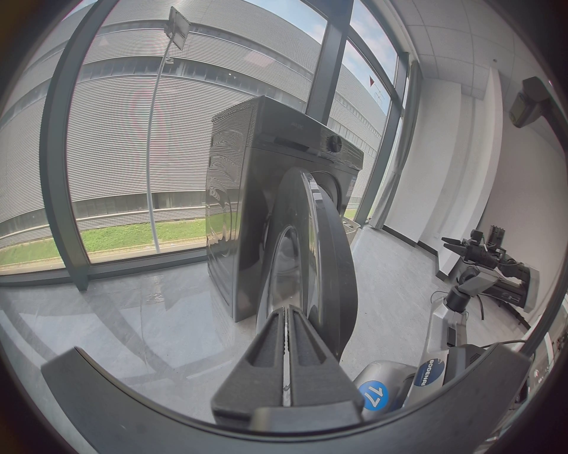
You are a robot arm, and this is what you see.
What depth would a depth sensor at the camera report for pixel column 361, row 272? Around 48 inches.
I'd like the distance from the camera to pixel column 147, row 251. The camera is 29 inches from pixel column 147, row 251.
Of pixel column 371, row 224 and pixel column 167, row 303, which one is farther from the camera? Pixel column 371, row 224 is further.
Distance from pixel column 147, row 251 to pixel column 371, row 224? About 117 inches apart.
How far off is pixel column 226, row 95 from whoever took this picture? The camera is 26 inches from pixel column 226, row 95.
Checking: how far is pixel column 242, row 275 from my camera right now? About 19 inches.
Estimate the real-world distance between pixel column 226, row 95 and pixel column 361, row 272. It's about 63 inches.
Guess how far pixel column 184, row 203 is from the lens. 31 inches from the camera.
